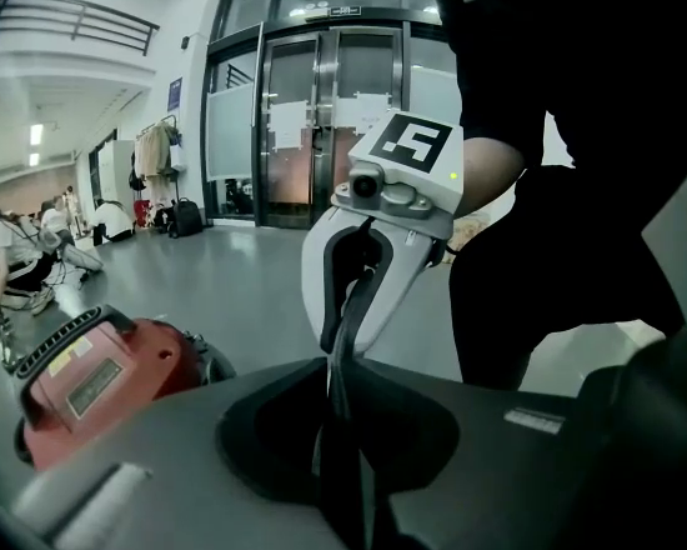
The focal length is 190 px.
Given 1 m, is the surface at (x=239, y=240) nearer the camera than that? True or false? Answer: False.
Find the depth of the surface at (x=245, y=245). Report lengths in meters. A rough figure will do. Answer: 1.6
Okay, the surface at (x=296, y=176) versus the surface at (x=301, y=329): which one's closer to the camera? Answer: surface at (x=301, y=329)
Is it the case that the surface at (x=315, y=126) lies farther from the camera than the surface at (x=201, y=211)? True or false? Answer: False.
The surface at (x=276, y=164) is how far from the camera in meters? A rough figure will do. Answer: 1.8
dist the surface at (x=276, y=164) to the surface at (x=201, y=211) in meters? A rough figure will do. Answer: 1.2
